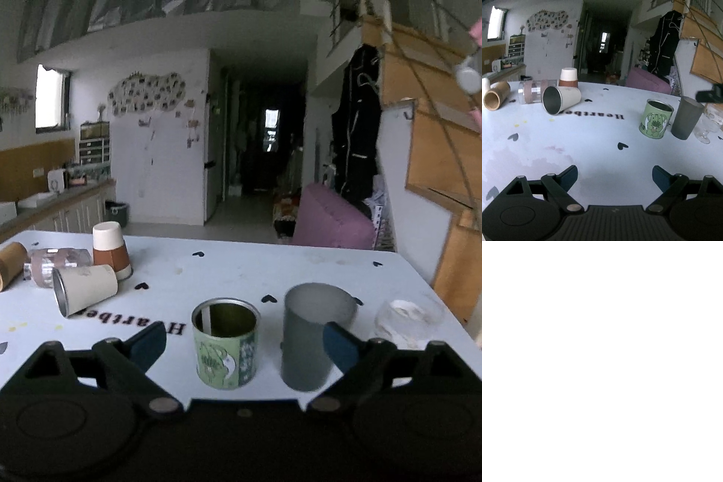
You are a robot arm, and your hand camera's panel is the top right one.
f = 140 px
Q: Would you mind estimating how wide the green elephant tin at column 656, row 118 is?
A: 69 mm
